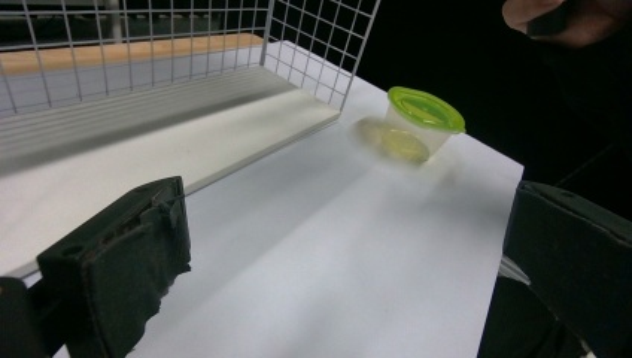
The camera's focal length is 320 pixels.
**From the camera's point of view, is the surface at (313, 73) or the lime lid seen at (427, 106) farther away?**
the surface at (313, 73)

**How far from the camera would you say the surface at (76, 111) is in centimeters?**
approximately 29.9 centimeters

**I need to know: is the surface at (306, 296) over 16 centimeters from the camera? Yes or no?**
yes

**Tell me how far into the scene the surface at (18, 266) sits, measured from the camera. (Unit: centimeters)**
approximately 18.5 centimeters

